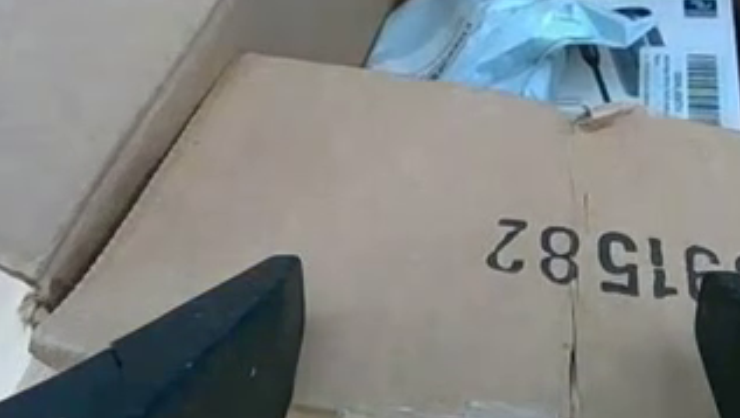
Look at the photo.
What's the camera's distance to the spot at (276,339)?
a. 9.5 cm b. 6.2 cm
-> a
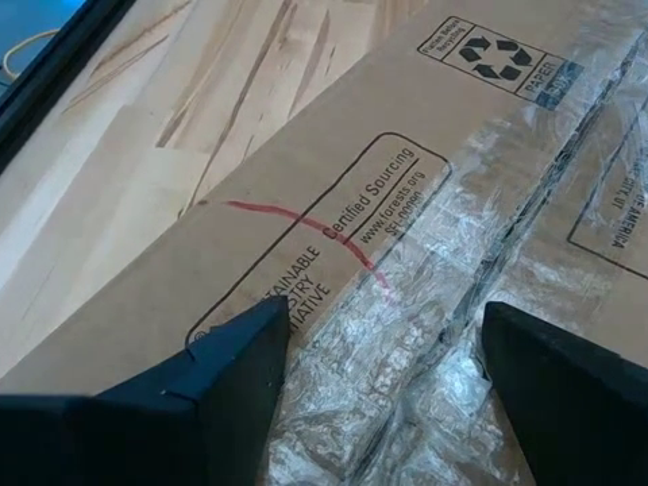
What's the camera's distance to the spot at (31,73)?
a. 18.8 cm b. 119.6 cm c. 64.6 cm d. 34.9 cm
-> d
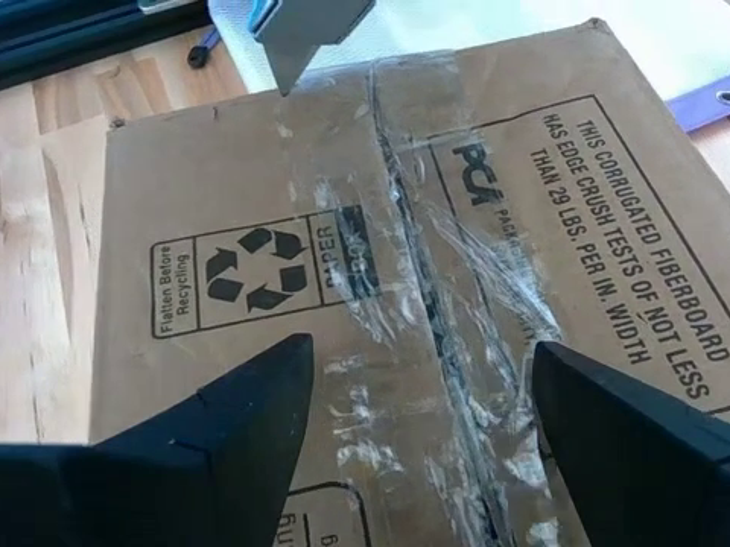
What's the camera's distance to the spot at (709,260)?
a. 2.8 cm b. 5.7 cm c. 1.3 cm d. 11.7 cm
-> d
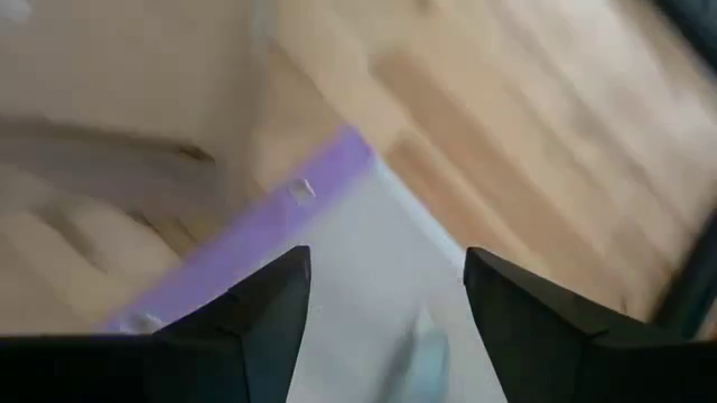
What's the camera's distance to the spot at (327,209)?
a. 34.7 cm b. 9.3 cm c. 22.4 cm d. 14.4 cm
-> c
